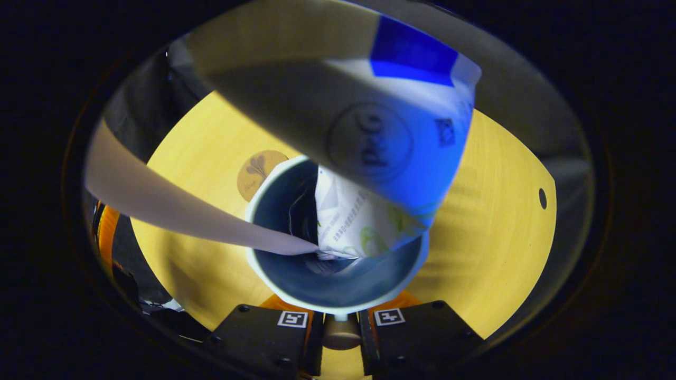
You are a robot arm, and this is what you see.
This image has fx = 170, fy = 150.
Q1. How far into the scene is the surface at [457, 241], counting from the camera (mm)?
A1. 147 mm.

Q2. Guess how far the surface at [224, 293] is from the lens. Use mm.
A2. 138 mm.

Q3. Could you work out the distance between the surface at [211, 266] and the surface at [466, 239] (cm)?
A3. 31 cm.

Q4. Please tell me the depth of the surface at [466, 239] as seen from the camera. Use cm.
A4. 15 cm.

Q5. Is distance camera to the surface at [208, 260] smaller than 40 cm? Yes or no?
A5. Yes.

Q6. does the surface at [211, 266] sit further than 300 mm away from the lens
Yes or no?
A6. No.

